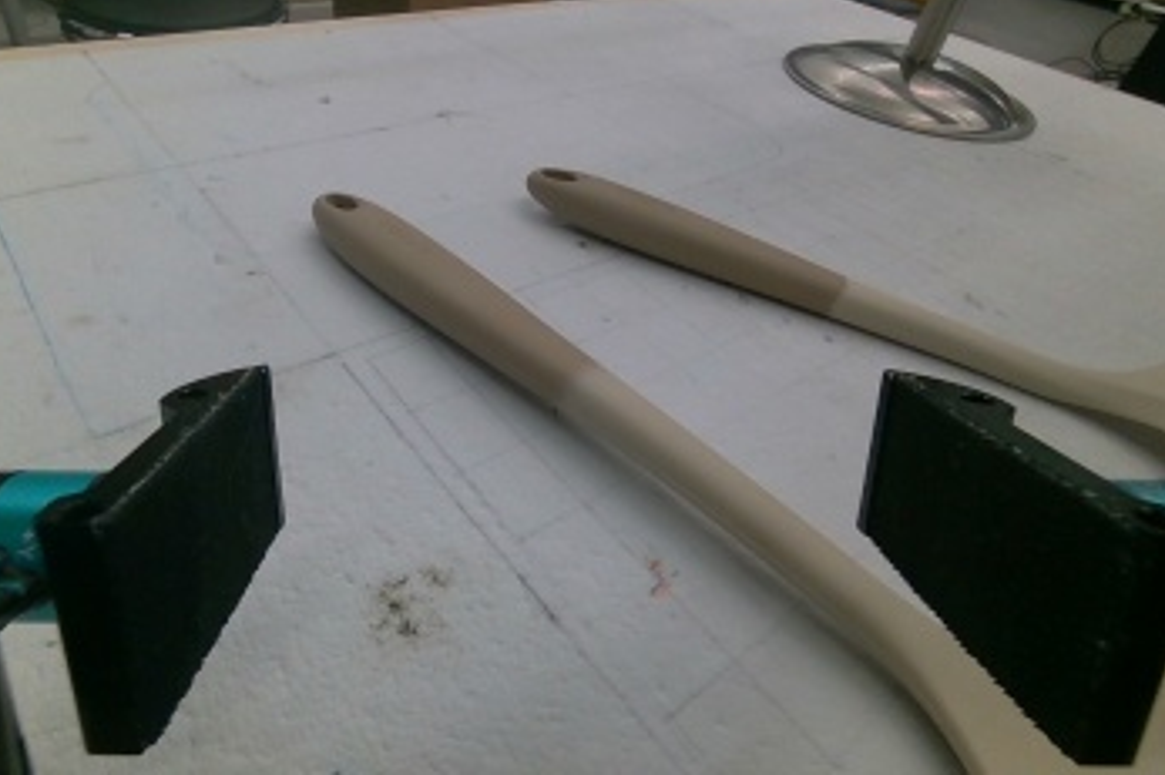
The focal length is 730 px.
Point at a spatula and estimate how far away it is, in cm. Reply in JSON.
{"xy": [1159, 397], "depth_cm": 23.3}
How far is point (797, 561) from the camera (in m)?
0.154
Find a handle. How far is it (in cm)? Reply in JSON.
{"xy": [602, 206], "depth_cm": 25.8}
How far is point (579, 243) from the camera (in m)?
0.265
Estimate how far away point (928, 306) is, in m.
0.260
